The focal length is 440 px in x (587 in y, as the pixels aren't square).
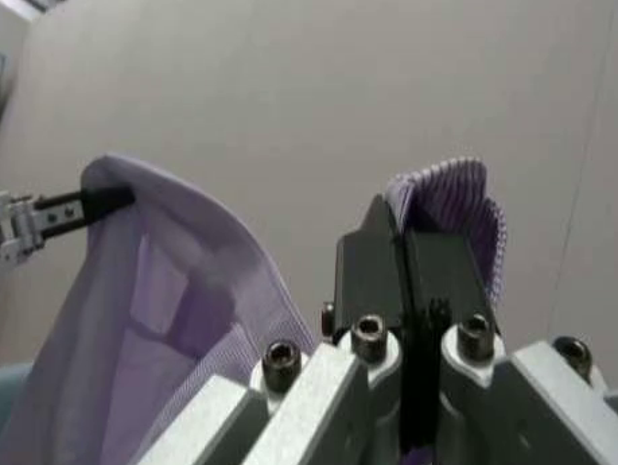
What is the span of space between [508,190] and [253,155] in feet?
2.441

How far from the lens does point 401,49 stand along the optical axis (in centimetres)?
96.9

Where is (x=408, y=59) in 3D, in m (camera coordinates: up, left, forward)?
(0.287, -0.221, 0.951)

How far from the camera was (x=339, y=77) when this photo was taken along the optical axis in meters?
1.092

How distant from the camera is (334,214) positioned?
101.1 centimetres

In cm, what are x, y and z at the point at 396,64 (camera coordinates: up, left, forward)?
(28.6, -19.8, 97.4)

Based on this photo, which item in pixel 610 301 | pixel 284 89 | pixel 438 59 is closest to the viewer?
pixel 610 301

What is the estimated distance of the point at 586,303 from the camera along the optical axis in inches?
24.03

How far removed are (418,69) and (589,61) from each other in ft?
1.115

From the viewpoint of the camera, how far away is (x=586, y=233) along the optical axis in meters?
0.634

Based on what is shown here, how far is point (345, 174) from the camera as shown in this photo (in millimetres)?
1015

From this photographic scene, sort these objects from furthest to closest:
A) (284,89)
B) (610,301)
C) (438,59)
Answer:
(284,89)
(438,59)
(610,301)

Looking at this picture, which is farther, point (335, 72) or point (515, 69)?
point (335, 72)

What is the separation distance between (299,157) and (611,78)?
2.301ft

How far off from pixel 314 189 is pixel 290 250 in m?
0.126

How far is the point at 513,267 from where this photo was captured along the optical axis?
696 mm

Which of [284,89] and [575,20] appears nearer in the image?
[575,20]

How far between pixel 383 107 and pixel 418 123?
106 mm

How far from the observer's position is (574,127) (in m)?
0.678

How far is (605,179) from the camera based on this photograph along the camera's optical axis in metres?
0.632

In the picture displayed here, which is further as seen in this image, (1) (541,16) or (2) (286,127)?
(2) (286,127)

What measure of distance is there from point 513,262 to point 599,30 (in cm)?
32.4

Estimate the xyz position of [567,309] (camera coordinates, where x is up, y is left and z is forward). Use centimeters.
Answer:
(-8.7, -39.1, 62.7)
